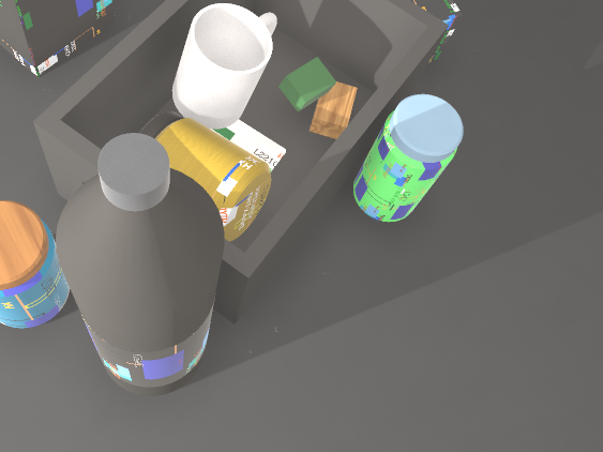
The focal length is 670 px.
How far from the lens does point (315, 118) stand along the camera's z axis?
2.130 ft

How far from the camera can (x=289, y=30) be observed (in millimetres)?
707

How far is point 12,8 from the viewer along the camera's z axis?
564 mm

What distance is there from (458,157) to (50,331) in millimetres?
425

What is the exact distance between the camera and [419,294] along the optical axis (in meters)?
0.623

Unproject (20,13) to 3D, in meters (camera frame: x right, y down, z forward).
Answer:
(-0.239, -0.182, 0.566)

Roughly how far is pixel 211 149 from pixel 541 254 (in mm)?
341

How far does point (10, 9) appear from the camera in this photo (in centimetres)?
56.9

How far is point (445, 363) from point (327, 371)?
107 millimetres

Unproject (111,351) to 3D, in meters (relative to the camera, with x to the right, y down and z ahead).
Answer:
(-0.121, 0.080, 0.423)

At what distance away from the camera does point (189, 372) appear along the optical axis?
517 mm

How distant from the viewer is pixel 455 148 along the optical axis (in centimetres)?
54.0

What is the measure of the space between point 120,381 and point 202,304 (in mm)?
185

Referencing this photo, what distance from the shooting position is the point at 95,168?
0.489 meters

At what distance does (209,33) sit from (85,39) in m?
0.171

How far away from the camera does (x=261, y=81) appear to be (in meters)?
0.685

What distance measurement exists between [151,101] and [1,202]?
0.193 metres

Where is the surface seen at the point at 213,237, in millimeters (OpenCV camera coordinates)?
(-46, 6, 346)
